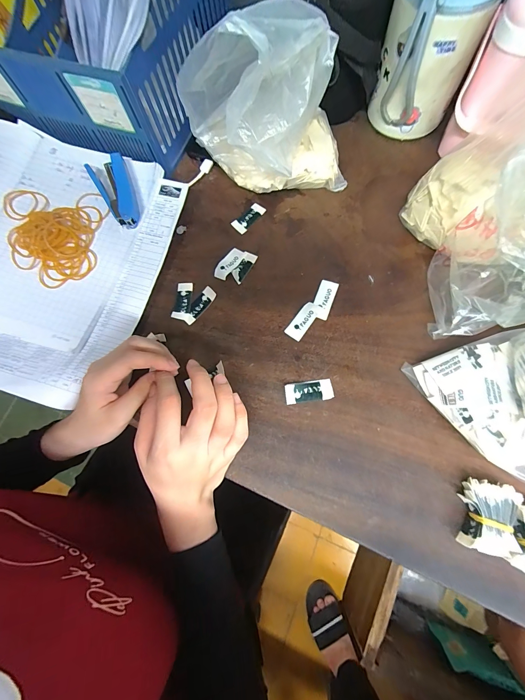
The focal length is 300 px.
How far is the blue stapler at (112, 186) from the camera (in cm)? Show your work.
Edge pixels: (104, 163), (136, 227)
Actual span: about 8.5 cm
Apparent span = sqrt((136 - 104)^2 + (227 - 163)^2) = 72 px
Depth = focal length * actual span / apparent span = 300 * 8.5 / 72 = 35.4 cm
